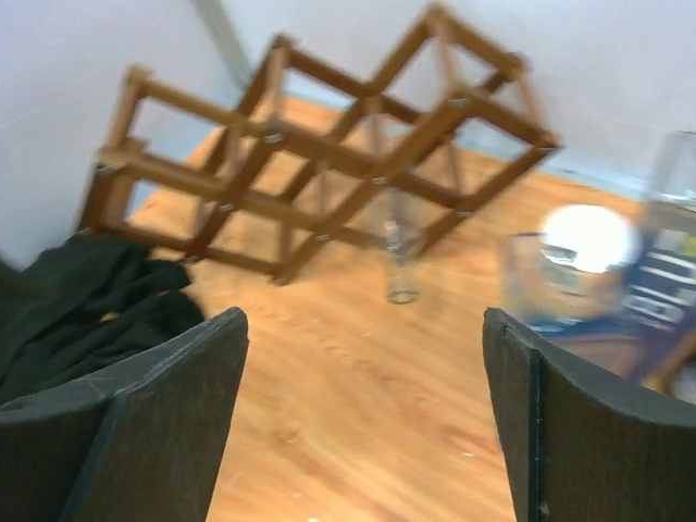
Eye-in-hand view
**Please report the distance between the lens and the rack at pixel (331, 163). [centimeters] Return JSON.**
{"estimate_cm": 41.1}

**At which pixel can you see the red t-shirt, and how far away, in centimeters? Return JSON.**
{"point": null, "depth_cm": null}

